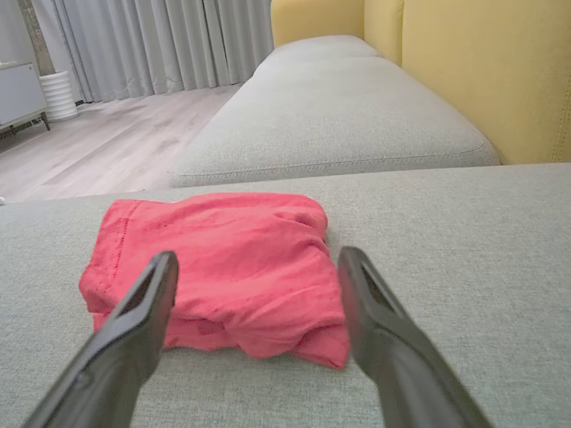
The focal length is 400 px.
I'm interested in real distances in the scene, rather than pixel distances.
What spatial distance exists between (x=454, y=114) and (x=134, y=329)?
794 mm

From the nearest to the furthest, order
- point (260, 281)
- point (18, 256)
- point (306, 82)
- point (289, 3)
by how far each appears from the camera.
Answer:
point (260, 281), point (18, 256), point (306, 82), point (289, 3)

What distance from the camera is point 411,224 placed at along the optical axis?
33.8 centimetres

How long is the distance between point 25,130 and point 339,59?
278.9 centimetres

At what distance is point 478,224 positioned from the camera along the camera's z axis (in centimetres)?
33.1

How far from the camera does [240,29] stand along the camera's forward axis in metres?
3.580

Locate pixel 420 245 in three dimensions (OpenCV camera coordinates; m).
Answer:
(0.101, 0.024, 0.307)

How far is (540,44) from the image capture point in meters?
0.569

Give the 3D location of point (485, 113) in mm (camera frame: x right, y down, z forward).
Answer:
(359, -181, 749)

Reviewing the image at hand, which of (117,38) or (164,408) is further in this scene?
(117,38)

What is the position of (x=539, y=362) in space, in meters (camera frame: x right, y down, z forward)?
(0.131, 0.077, 0.210)

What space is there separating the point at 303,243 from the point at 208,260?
61 millimetres

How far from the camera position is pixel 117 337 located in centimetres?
7.7

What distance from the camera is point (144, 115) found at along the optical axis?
9.814ft

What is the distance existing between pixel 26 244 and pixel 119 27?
3890 millimetres

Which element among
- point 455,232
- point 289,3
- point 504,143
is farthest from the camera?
point 289,3

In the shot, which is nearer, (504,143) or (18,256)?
(18,256)

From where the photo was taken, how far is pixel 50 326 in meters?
0.265

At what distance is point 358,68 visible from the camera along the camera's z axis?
126.1 centimetres

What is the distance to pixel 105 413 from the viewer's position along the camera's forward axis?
0.063 meters

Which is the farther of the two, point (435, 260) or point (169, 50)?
point (169, 50)

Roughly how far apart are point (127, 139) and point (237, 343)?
7.842ft

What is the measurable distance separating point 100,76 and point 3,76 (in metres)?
1.400
